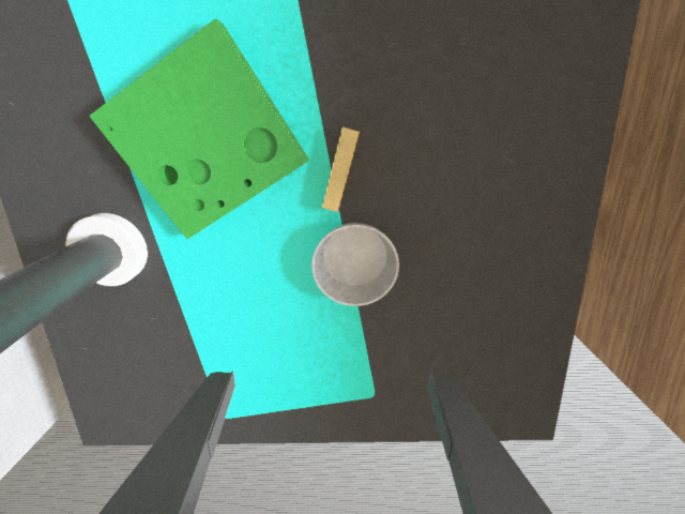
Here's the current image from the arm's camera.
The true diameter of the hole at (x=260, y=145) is 1.4 in.
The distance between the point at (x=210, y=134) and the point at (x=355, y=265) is 8.9 in.
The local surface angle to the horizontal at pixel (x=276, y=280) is 0 deg.
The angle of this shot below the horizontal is 70 deg.
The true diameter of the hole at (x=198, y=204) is 0.5 in.
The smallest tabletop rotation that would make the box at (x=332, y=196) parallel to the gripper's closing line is 76 deg.
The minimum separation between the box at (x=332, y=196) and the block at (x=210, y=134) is 1.1 in.
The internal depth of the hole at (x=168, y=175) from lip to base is 0.6 in.
